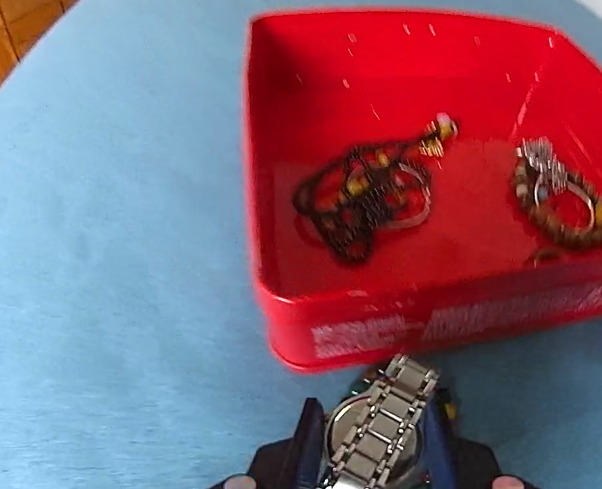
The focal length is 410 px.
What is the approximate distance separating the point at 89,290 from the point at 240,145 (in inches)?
5.19

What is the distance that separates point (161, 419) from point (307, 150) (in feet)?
0.588

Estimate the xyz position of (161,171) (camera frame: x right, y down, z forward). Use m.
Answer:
(-0.093, -0.050, 0.257)

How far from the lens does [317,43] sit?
27.4 cm

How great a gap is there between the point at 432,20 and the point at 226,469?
0.311 metres

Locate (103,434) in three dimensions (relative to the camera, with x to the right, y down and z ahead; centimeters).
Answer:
(-9.6, 8.2, 16.0)

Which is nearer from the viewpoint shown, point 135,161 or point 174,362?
point 174,362

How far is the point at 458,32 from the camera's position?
270 mm

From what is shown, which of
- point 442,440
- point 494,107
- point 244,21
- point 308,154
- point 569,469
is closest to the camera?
point 442,440

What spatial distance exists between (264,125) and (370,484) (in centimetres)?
21.2

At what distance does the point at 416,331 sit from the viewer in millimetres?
150

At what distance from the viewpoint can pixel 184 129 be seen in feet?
0.927

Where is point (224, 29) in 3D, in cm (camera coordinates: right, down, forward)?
(-9.0, -23.1, 39.0)

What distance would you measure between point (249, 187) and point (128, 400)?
0.112m

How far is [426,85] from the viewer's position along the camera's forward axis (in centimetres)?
30.6

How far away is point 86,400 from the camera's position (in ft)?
0.559

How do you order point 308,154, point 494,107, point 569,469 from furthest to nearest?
point 494,107
point 308,154
point 569,469

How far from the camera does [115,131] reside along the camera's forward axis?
29.2 centimetres

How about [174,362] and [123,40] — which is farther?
[123,40]

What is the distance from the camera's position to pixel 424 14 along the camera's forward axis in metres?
0.259

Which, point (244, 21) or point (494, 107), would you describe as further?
point (244, 21)

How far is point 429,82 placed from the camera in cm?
30.7

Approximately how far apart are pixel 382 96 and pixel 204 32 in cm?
22.6
